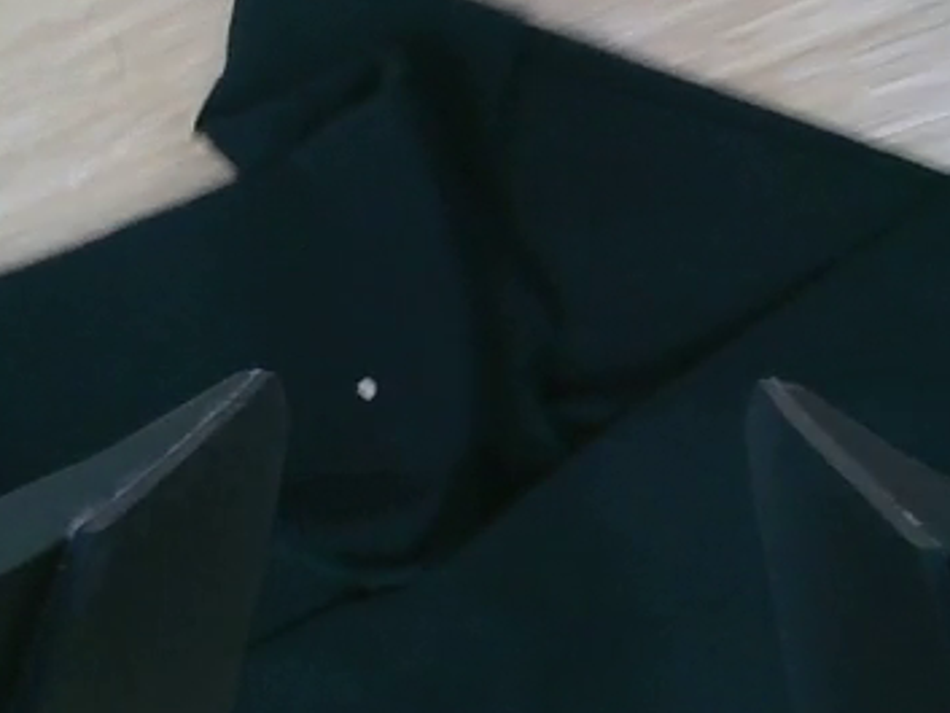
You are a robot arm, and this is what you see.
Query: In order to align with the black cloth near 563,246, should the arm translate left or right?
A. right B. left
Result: A
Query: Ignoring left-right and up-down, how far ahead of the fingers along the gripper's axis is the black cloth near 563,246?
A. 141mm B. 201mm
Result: A
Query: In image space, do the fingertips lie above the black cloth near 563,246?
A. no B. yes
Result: A
